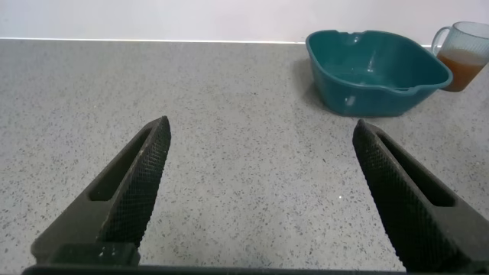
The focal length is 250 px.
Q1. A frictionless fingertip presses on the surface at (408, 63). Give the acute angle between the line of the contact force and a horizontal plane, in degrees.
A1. 16 degrees

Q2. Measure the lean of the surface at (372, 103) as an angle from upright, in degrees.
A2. 19 degrees

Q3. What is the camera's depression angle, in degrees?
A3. 45 degrees

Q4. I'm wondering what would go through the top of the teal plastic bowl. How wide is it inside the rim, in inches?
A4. 8.4 in

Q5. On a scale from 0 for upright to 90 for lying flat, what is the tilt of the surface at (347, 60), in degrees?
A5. 24 degrees

